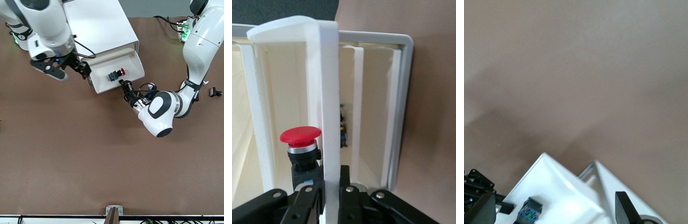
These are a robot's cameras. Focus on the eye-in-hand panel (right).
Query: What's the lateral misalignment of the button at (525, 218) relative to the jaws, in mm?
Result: For the button at (525, 218): 71mm to the left.
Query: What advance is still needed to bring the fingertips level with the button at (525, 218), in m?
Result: 0.216m from the fingertips.
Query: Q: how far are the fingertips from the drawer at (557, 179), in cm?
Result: It's 24.9cm.
